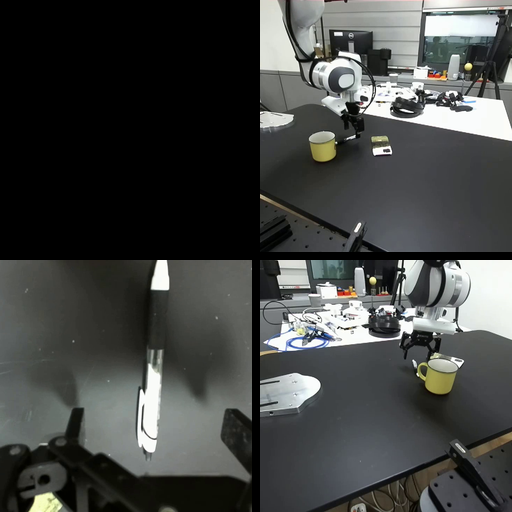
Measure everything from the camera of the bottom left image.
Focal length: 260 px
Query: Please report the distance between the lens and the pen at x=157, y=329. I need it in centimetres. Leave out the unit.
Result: 16.1
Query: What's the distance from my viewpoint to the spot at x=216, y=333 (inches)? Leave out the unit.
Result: 7.0
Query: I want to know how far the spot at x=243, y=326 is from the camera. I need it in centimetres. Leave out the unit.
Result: 17.8
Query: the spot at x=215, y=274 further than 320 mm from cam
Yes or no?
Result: No
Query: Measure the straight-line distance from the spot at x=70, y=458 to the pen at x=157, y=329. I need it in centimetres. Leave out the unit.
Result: 9.6
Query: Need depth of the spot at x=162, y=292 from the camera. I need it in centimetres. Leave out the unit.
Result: 15.3
